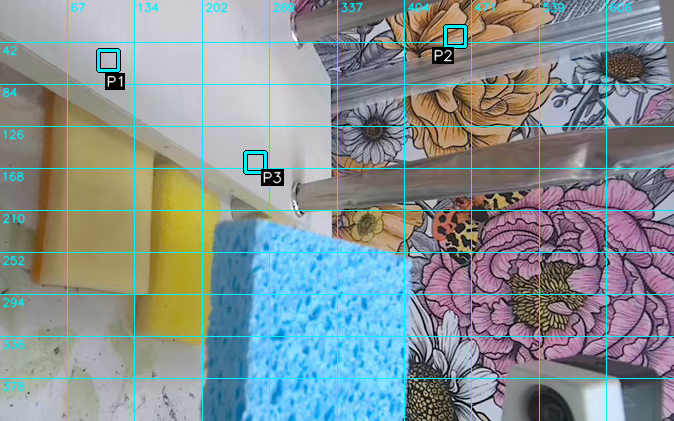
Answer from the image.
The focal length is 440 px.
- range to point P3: 32.8 cm.
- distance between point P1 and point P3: 14.6 cm.
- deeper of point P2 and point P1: Point P2.
